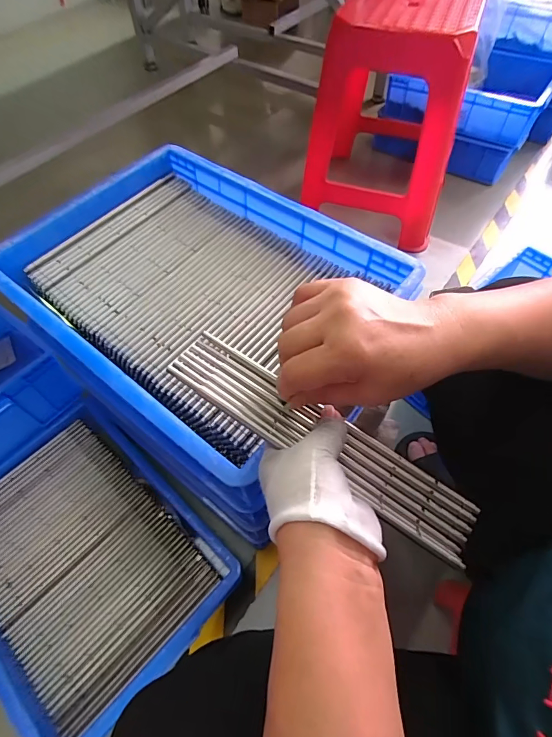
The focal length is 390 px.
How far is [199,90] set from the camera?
132.6cm

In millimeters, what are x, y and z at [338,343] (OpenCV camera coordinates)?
(39, -15, 243)

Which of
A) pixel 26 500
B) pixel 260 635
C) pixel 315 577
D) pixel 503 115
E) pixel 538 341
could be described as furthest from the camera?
pixel 503 115

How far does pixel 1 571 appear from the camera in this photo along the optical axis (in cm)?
56.1

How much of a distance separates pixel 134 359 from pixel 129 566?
13.76 inches

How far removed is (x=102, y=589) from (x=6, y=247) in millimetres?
478

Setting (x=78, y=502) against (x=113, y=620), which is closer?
(x=113, y=620)

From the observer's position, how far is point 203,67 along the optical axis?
4.172 feet

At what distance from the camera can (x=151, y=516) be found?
61.4 cm

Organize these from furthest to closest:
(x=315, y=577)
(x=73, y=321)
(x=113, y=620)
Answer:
(x=113, y=620) → (x=73, y=321) → (x=315, y=577)

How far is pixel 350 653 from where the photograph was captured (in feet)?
0.65

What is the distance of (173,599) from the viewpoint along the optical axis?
0.56 meters

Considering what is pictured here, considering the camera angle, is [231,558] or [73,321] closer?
[73,321]

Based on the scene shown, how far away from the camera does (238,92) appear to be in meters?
1.38

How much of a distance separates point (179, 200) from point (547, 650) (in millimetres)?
577

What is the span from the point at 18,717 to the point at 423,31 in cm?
120.4

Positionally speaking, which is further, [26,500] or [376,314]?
[26,500]

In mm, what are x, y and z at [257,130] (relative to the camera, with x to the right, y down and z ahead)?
(-56, -735, 1214)

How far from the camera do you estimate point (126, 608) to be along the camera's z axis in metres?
0.55

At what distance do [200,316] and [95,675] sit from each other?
1.612ft

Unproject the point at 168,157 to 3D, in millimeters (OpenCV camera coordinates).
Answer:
(-150, -294, 547)

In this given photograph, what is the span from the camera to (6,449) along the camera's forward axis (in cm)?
62.2

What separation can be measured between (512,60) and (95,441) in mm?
1467
